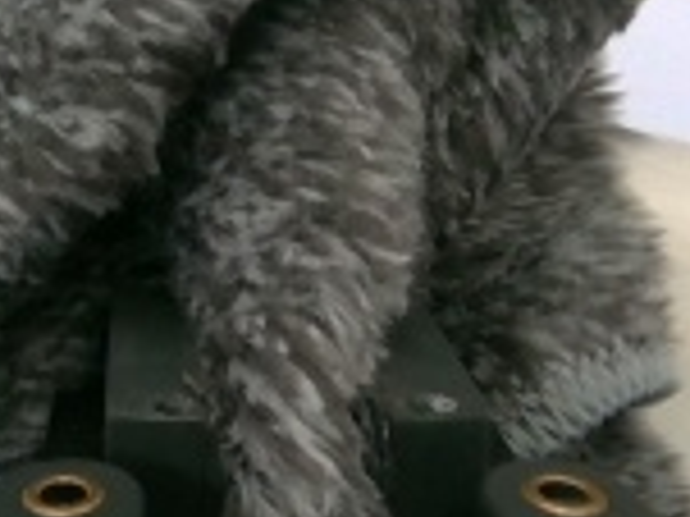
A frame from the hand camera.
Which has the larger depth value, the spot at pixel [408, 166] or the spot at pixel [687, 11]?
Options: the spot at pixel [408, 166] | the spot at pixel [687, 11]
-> the spot at pixel [687, 11]
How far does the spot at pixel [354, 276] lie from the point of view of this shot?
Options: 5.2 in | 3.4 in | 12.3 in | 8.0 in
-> 3.4 in
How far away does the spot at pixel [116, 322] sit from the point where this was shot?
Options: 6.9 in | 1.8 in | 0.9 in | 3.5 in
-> 3.5 in
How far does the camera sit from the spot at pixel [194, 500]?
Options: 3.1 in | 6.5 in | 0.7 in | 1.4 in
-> 3.1 in
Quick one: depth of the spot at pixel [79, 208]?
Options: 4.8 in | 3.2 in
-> 3.2 in
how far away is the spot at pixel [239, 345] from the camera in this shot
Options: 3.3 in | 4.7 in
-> 3.3 in
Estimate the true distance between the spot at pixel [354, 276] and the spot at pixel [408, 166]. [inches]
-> 0.5 in
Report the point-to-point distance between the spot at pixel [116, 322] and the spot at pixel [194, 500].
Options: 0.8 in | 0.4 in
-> 0.8 in
